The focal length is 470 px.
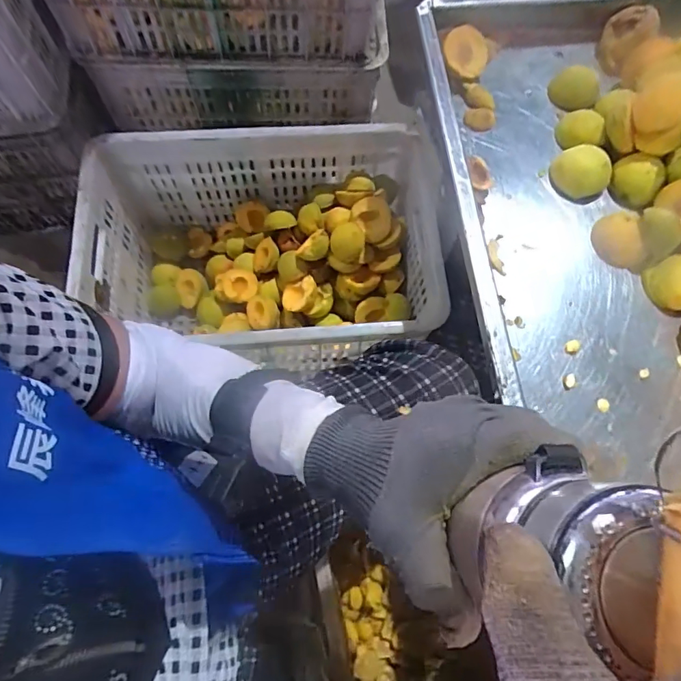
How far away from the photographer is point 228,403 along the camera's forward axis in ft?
1.095

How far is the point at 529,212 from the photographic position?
1.850ft

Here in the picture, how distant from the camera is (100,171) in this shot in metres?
0.733

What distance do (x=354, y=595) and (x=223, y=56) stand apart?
35.08 inches

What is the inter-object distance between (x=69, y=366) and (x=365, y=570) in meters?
0.600

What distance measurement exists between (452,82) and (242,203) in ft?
1.377

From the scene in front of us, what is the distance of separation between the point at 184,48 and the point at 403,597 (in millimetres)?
930

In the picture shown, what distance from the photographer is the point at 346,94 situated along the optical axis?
86.3cm

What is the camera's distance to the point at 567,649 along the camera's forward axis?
0.446 ft

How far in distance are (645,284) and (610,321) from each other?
0.064m

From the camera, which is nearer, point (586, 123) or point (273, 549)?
point (273, 549)

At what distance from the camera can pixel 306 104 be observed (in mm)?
836

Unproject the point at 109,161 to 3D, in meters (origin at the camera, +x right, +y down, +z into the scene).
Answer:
(-0.368, -0.285, 0.746)

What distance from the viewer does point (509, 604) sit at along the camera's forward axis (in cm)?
14.9

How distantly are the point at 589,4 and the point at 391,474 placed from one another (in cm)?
72.8

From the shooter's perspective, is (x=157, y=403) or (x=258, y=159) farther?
(x=258, y=159)

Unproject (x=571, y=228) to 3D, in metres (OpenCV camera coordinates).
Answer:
(0.273, -0.132, 0.555)

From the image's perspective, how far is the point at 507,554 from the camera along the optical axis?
0.161m

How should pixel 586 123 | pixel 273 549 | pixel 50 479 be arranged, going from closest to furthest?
pixel 50 479 < pixel 273 549 < pixel 586 123

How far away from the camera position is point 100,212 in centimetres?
72.8

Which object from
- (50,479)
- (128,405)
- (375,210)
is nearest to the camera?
(50,479)

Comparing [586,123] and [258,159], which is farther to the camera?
[258,159]

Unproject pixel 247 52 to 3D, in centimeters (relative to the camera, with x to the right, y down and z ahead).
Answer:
(-15.2, -47.4, 77.3)
